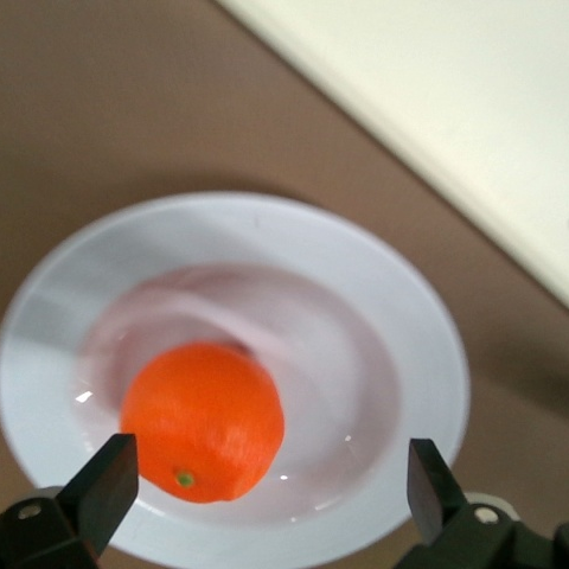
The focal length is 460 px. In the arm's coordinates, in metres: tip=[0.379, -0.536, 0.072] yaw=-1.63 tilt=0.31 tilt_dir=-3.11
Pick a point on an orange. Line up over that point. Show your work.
Orange: at (202, 420)
Going straight down, the gripper lands at: (276, 360)
Gap right in the image ≈ -0.029 m
Gap up in the image ≈ 0.002 m
Image right, in the arm's axes = (cos(yaw), sin(yaw)) = (cos(-1.63), sin(-1.63)) = (-0.059, -0.998)
Image up, in the arm's axes = (-sin(yaw), cos(yaw)) = (0.998, -0.059)
Move = gap right · image right + gap up · image up = -0.029 · (-0.059, -0.998) + 0.002 · (0.998, -0.059) = (0.004, 0.029) m
Goal = tip + move = (0.379, -0.536) + (0.004, 0.029) = (0.383, -0.507) m
Length of the move = √(0.004² + 0.029²) = 0.029 m
Lined up already (within 0.02 m)? 0.029 ≥ 0.02, so no
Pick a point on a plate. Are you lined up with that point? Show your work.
Plate: at (417, 344)
Going straight down, the gripper lands at: (276, 360)
Gap right in the image ≈ 0.065 m
Gap up in the image ≈ 0.016 m
Image right, in the arm's axes = (cos(yaw), sin(yaw)) = (cos(-1.63), sin(-1.63)) = (-0.059, -0.998)
Image up, in the arm's axes = (-sin(yaw), cos(yaw)) = (0.998, -0.059)
Move = gap right · image right + gap up · image up = 0.065 · (-0.059, -0.998) + 0.016 · (0.998, -0.059) = (0.012, -0.066) m
Goal = tip + move = (0.379, -0.536) + (0.012, -0.066) = (0.391, -0.602) m
Length of the move = √(0.012² + (-0.066)²) = 0.067 m
Lined up (within 0.02 m)? 0.067 ≥ 0.02, so no
